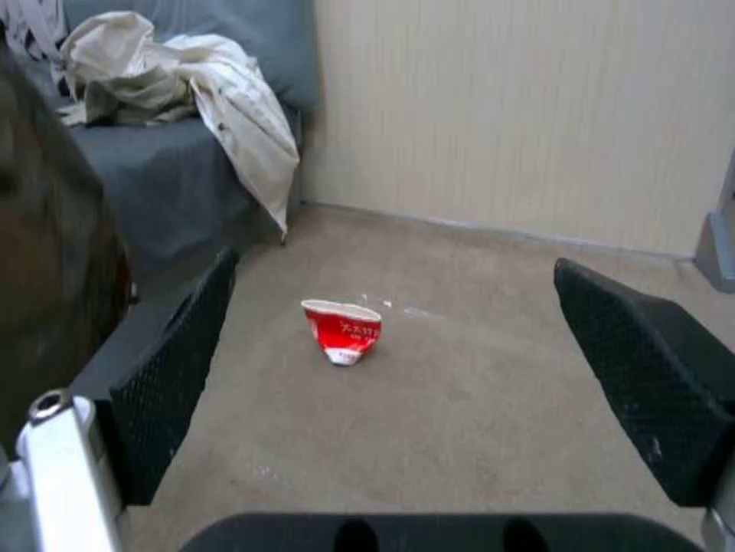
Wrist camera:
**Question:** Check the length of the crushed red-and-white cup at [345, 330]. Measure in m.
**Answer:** Maybe 0.127 m.

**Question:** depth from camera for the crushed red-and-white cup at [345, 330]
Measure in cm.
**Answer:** The crushed red-and-white cup at [345, 330] sits about 70.0 cm away.

